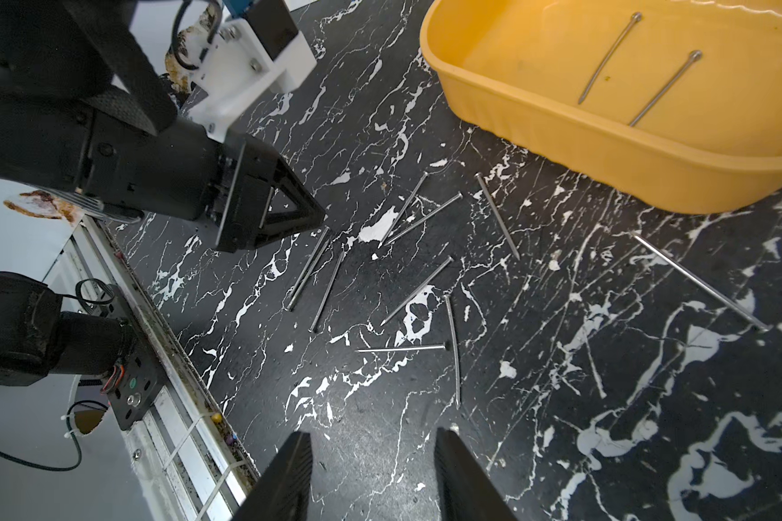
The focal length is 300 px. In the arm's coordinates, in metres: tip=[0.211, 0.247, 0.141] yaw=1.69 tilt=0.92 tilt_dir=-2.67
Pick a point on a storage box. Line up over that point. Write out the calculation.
Storage box: pixel (585, 159)
Spot straight below the gripper: (452, 423)
Error right in the image ≈ 0.102 m
Error up in the image ≈ 0.147 m
Image right, in the arm's axes = (cos(yaw), sin(yaw)) = (cos(1.69), sin(1.69)) = (-0.119, 0.993)
Image up, in the arm's axes = (-sin(yaw), cos(yaw)) = (-0.993, -0.119)
Move = error right × image right + error up × image up = 0.102 × (-0.119, 0.993) + 0.147 × (-0.993, -0.119) = (-0.158, 0.084) m
Target = tip + move = (0.211, 0.247) + (-0.158, 0.084) = (0.053, 0.331) m
Length of the move = √((-0.158)² + 0.084²) = 0.179 m
Already lined up (within 0.02 m)? 0.179 ≥ 0.02, so no
